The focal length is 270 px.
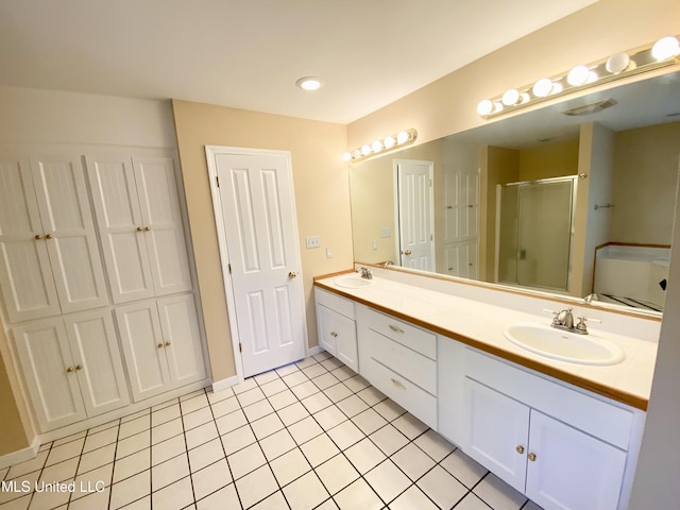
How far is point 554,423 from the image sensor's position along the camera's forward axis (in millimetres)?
1086

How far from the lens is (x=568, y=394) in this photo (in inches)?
40.6

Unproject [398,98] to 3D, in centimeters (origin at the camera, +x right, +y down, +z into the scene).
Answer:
(48, -126, 218)

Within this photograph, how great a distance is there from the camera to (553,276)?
152 cm

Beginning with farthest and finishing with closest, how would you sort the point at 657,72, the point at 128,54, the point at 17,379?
the point at 17,379, the point at 128,54, the point at 657,72

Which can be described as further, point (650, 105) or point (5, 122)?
point (5, 122)

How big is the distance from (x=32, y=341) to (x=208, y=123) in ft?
6.26

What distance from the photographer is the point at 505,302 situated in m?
1.69

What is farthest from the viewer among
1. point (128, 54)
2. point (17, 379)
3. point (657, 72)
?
point (17, 379)

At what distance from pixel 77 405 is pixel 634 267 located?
3.47m

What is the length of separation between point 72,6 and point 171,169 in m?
1.10

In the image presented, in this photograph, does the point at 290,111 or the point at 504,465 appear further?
the point at 290,111

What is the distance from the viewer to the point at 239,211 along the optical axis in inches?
89.5

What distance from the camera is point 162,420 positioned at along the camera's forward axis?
79.4 inches

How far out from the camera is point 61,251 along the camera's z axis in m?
1.82

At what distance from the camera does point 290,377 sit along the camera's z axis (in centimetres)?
245

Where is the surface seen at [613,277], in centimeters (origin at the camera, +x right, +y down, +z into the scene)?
(133, 11, 132)

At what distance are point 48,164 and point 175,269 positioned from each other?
3.27 feet

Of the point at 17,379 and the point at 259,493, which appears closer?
the point at 259,493

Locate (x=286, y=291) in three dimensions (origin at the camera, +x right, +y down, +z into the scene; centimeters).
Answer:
(-51, 35, 257)

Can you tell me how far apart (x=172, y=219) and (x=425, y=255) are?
2038 mm

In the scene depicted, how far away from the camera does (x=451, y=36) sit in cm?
141

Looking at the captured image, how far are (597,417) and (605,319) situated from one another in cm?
57
